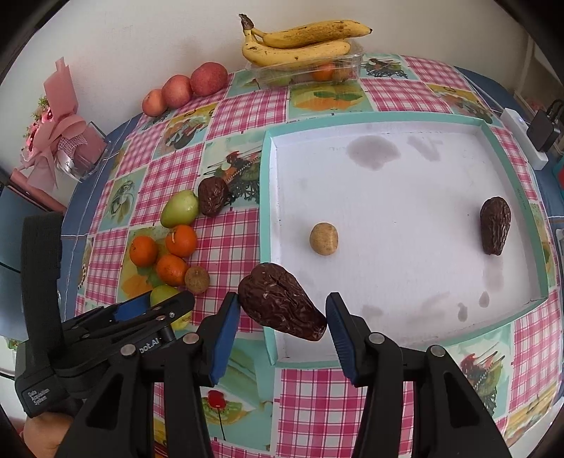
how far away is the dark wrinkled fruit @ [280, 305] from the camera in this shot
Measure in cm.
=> 10 centimetres
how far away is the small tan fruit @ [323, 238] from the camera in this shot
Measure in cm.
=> 17 centimetres
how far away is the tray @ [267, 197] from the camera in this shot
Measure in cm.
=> 19 centimetres
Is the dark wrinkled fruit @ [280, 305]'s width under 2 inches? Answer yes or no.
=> yes
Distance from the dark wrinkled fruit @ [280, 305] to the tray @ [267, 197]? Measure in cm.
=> 12 centimetres
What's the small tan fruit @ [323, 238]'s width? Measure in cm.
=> 2 centimetres
